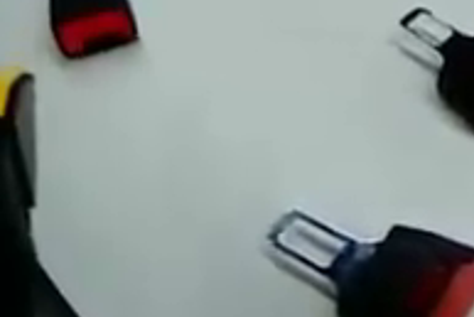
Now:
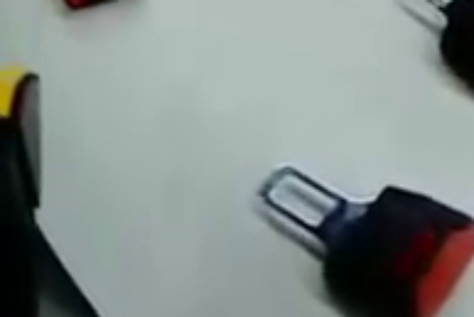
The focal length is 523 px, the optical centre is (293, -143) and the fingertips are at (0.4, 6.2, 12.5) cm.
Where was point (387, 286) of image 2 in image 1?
out of view
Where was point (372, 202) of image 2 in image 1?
[380, 242]
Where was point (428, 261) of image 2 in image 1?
[439, 295]
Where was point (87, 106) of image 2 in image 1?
[87, 153]
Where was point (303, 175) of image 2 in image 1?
[311, 219]
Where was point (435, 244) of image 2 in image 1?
[446, 278]
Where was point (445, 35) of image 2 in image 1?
[442, 74]
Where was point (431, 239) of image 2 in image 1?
[441, 274]
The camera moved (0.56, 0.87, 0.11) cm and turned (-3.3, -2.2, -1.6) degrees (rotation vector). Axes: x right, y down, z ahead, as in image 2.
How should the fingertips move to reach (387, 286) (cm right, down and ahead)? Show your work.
In image 1: out of view, so can't triangulate
Depth: about 13.2 cm
Right of the camera: about 3.2 cm
Down from the camera: about 14.7 cm
Offset = (right, down, depth) - fingertips = (3.2, 14.7, 13.2) - (0.4, 6.2, 12.5) = (2.8, 8.5, 0.7) cm
Between the fingers? no
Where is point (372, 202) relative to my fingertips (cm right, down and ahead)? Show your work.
In image 1: (380, 242)
Lens distortion: too large to triangulate
Depth: about 16.8 cm
Right of the camera: about 3.0 cm
Down from the camera: about 13.3 cm
Offset = (right, down, depth) - fingertips = (3.0, 13.3, 16.8) - (0.4, 6.2, 12.5) = (2.6, 7.1, 4.3) cm
Between the fingers? no
